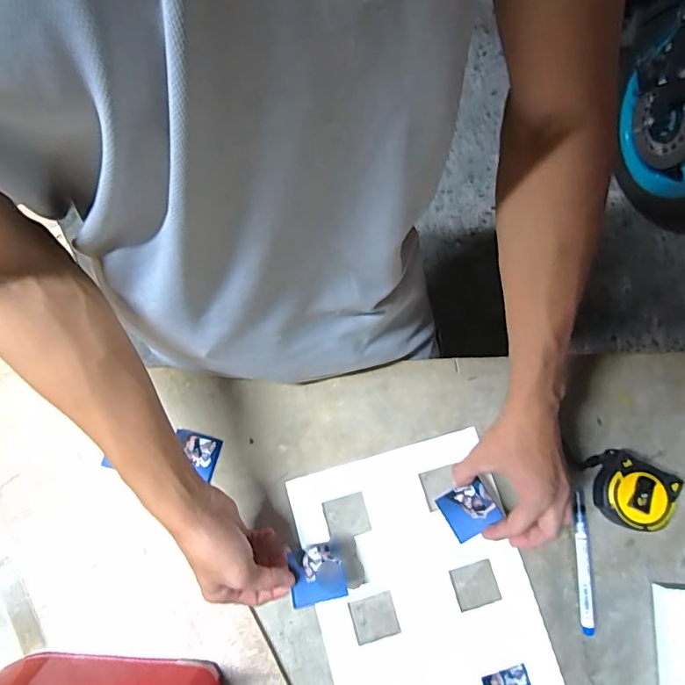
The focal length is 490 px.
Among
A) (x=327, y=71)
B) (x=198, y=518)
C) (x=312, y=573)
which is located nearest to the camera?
(x=327, y=71)

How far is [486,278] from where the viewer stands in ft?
4.567

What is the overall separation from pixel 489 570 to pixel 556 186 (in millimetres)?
371

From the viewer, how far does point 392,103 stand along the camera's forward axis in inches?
9.06

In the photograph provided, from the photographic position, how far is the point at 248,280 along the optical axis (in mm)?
335

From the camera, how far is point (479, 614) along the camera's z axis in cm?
48.0

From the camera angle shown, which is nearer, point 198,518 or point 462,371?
point 198,518

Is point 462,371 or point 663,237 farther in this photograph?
point 663,237

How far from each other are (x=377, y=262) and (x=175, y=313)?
0.516ft

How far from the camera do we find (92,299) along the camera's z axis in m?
0.361

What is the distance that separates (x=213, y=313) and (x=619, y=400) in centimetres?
43.0

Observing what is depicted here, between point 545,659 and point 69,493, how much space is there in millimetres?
503

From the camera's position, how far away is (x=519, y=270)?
36.8cm

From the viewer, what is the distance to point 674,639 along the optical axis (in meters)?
0.466

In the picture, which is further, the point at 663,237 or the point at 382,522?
the point at 663,237

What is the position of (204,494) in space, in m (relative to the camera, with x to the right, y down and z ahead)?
(-0.114, 0.126, 0.404)

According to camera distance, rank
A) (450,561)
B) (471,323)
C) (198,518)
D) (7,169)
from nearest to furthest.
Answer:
(7,169), (198,518), (450,561), (471,323)

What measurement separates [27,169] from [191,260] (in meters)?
0.091

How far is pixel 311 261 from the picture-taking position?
0.336m

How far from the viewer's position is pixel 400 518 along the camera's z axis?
0.501 m

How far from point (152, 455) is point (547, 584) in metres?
0.401

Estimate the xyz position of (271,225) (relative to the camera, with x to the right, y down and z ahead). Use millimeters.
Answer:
(-42, -69, 288)

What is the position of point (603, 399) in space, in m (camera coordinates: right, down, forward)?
(0.280, 0.061, 0.525)
